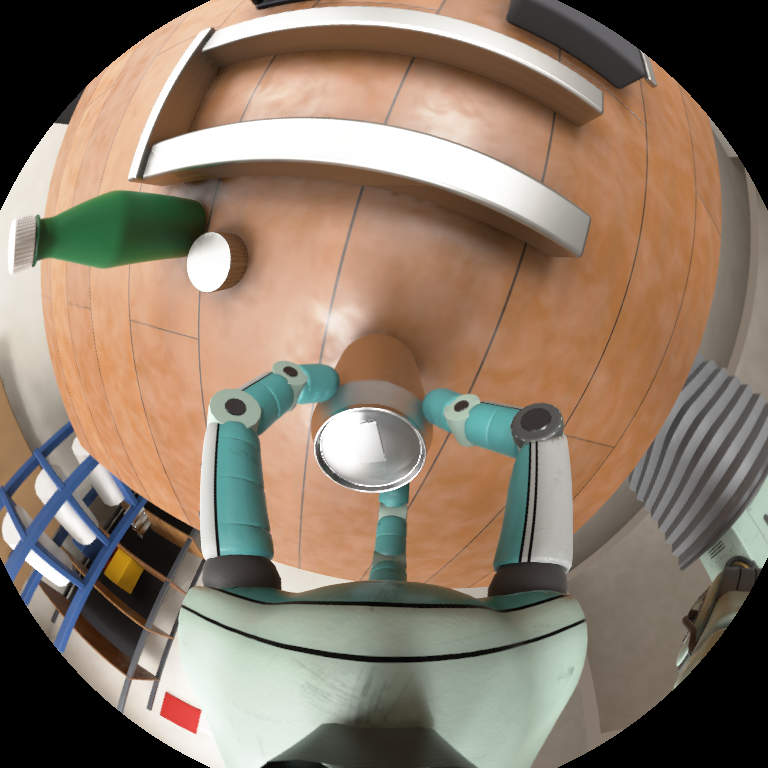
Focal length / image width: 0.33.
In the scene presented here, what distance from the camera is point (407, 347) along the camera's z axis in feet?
0.70

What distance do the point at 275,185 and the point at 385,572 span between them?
0.904 feet

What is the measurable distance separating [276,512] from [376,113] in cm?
49.6

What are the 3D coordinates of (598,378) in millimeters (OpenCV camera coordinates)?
(243, -6, 216)

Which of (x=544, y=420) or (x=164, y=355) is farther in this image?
(x=164, y=355)

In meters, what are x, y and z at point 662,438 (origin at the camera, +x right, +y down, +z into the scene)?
(0.593, 0.116, 0.294)

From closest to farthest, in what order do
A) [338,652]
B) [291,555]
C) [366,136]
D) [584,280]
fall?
[338,652] → [366,136] → [584,280] → [291,555]

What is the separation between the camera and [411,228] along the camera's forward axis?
6.68 inches

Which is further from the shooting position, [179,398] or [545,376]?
[179,398]

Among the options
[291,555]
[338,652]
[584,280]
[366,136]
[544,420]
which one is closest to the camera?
[338,652]

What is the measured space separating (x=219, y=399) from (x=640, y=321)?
1.233 feet

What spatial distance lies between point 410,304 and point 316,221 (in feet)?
0.34

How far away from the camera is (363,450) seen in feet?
0.39

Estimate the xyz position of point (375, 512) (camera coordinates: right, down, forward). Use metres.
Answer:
(-0.012, 0.175, 0.316)

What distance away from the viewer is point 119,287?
0.599 feet

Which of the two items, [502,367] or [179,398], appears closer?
[502,367]

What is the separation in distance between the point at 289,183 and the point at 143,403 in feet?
1.18

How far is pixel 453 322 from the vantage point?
0.20m

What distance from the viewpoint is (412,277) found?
0.19m

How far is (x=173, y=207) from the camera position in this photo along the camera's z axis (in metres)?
0.12

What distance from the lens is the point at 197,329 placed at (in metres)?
0.21

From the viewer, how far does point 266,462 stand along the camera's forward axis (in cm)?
28.4

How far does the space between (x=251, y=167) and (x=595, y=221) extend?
0.30 m
